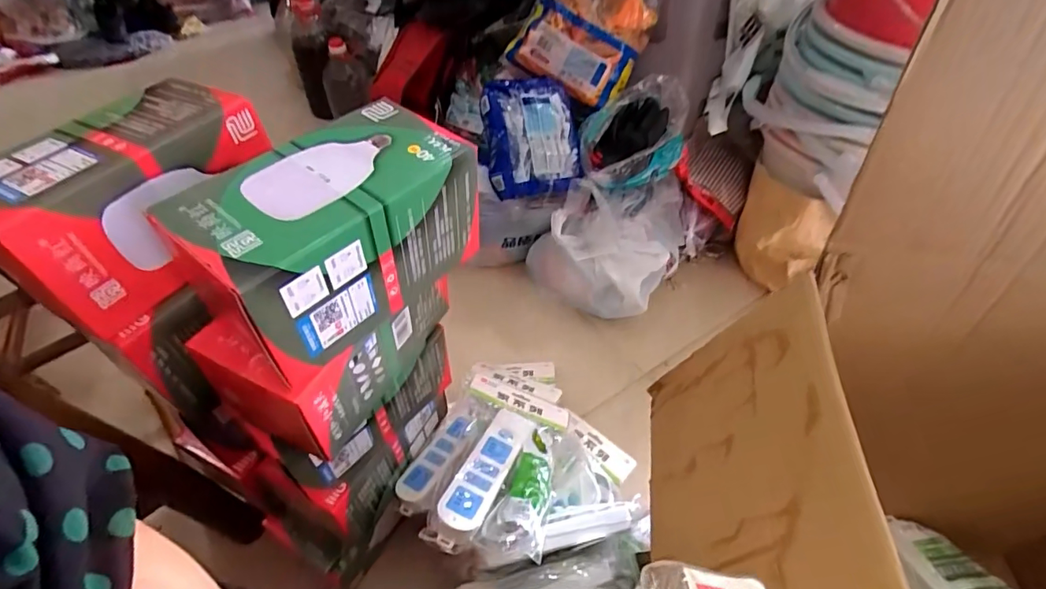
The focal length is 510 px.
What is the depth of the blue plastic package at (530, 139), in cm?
100.5
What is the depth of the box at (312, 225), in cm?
42.9
